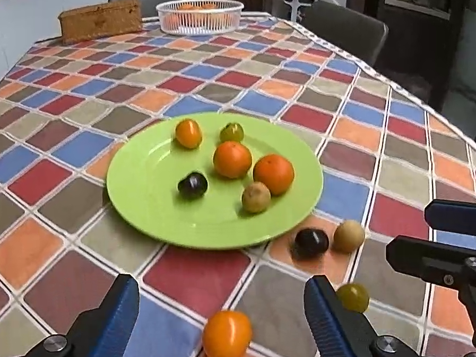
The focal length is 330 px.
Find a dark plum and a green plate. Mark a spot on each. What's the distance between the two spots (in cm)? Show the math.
Dark plum: at (311, 243), depth ≈ 25.8 cm
Green plate: at (146, 202), depth ≈ 30.1 cm
Difference in the image plane ≈ 14.7 cm
Depth difference = 30.1 - 25.8 = 4.3 cm
Distance = √(difference in the image plane² + depth difference²) = √(14.7² + 4.3²) = 15.3 cm
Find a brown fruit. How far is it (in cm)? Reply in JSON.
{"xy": [348, 236], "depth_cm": 26.0}
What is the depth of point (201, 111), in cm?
46.2
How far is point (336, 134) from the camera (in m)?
0.424
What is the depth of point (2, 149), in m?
0.401
